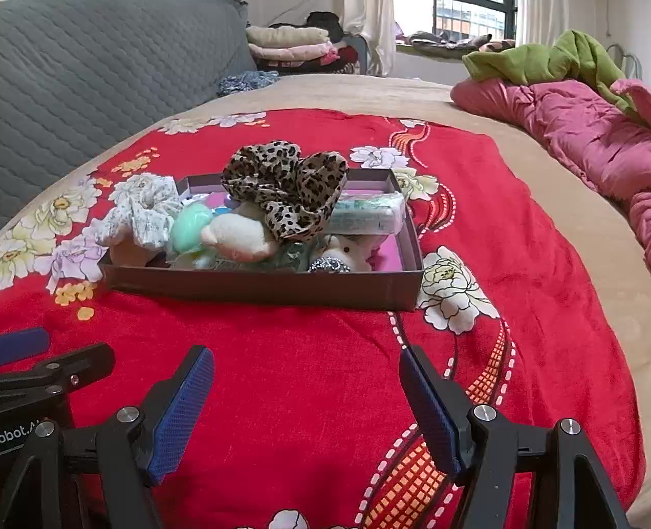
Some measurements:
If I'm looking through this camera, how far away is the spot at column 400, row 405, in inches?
7.5 inches
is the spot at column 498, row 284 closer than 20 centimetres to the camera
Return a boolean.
false
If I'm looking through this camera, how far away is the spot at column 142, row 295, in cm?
26.2 centimetres
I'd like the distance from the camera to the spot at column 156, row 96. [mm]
882 millimetres
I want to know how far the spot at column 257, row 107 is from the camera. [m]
0.902 metres
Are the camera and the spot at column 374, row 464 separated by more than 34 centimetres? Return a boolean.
false
